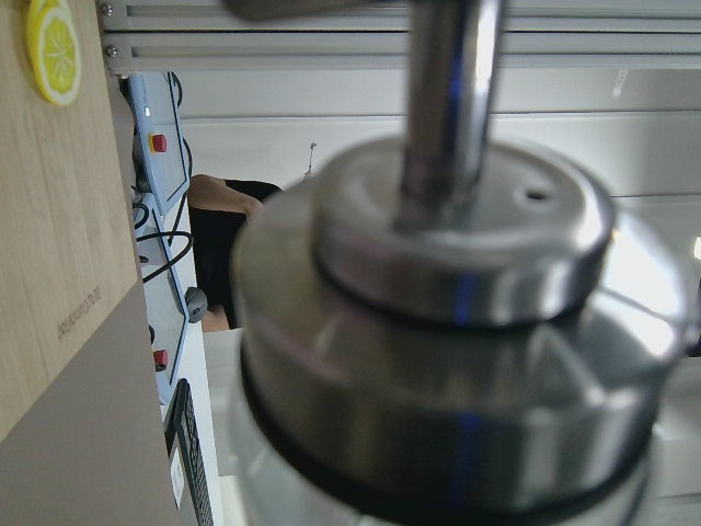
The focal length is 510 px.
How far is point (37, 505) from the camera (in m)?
0.310
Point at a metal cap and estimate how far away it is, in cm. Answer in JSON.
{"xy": [512, 258], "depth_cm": 17.8}
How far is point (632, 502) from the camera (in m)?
0.269
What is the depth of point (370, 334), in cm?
16.4
